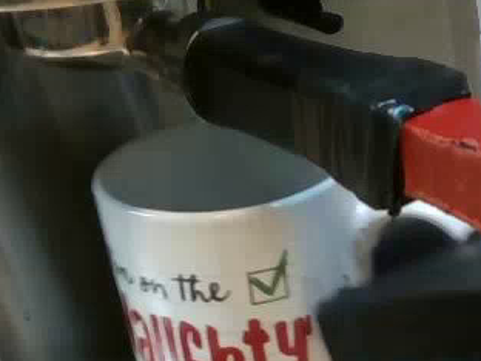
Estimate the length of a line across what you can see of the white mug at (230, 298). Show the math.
True size ≈ 7.4 cm
Edges: (127, 325), (358, 265)
Apparent size = √((358 − 127)² + (325 − 265)²) = 239 px
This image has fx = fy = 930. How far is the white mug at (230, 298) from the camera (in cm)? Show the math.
Depth = focal length × true size ÷ apparent size = 930 × 7.4 ÷ 239 = 28.8 cm
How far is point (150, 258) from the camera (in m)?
0.272
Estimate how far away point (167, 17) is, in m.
0.238
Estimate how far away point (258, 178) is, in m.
0.288
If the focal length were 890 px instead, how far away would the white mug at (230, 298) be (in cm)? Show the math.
Depth = focal length × true size ÷ apparent size = 890 × 7.4 ÷ 239 = 27.6 cm
